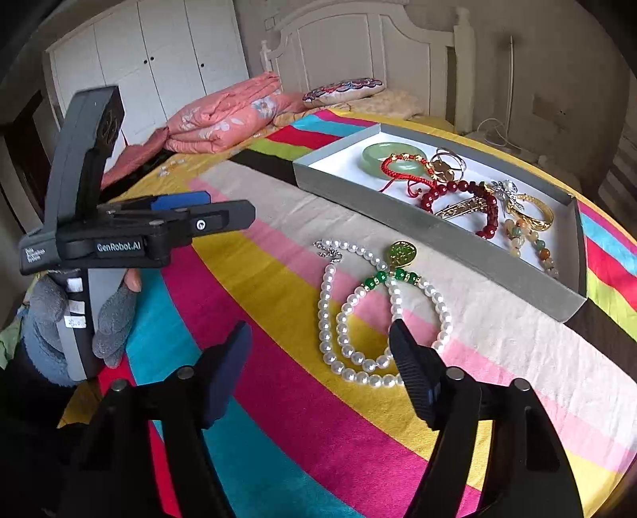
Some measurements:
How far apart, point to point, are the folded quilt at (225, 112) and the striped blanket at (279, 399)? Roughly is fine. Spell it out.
one hundred thirteen centimetres

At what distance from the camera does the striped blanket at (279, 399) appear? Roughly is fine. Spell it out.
twelve centimetres

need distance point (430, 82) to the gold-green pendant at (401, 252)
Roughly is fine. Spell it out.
one hundred seven centimetres

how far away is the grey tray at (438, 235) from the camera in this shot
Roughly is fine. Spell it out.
sixteen centimetres

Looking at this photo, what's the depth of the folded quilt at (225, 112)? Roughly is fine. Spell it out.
eighty-seven centimetres

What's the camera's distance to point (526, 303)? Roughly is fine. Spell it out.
thirteen centimetres

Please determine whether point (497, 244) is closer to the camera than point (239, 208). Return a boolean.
false

